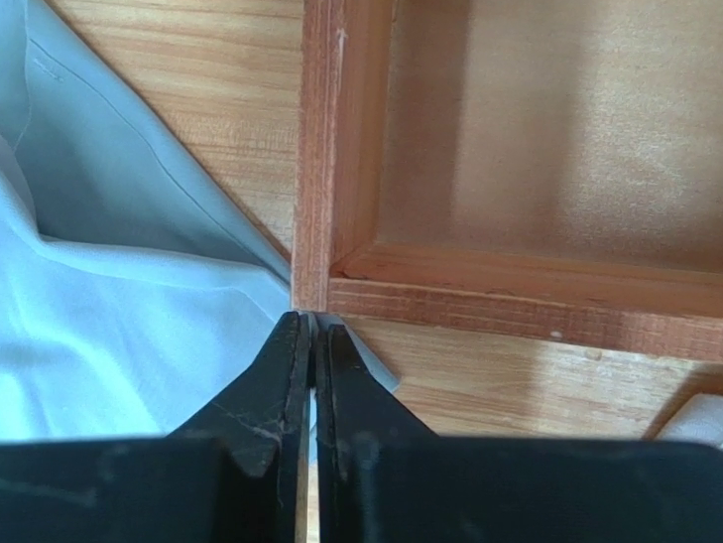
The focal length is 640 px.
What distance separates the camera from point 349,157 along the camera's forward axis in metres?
0.11

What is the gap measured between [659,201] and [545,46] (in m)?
0.04

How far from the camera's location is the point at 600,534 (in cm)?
3.2

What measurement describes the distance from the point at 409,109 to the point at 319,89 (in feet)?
0.15

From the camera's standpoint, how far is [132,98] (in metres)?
0.16

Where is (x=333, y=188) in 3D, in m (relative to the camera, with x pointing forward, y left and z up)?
(0.103, 0.005, 0.013)

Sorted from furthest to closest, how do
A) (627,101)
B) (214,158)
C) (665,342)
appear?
(214,158)
(627,101)
(665,342)

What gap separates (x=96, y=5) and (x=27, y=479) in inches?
6.11

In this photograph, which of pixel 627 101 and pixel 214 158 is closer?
pixel 627 101

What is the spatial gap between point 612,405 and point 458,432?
37 mm

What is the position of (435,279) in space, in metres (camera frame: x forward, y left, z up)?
(0.110, -0.012, -0.001)

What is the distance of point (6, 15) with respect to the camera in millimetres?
161

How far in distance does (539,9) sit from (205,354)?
0.365 ft

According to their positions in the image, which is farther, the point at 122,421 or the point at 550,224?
the point at 122,421

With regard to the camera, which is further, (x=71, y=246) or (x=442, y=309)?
(x=71, y=246)

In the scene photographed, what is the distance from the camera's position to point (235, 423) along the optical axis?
86mm

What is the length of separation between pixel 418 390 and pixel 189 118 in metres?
0.09

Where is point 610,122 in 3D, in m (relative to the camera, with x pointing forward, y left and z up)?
(0.136, -0.052, 0.031)

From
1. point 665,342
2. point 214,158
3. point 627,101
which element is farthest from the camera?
point 214,158

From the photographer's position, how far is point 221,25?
15.1cm

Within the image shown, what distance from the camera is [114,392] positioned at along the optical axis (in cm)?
16.7

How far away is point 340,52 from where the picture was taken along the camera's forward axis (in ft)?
0.33

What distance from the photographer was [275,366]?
0.368 feet
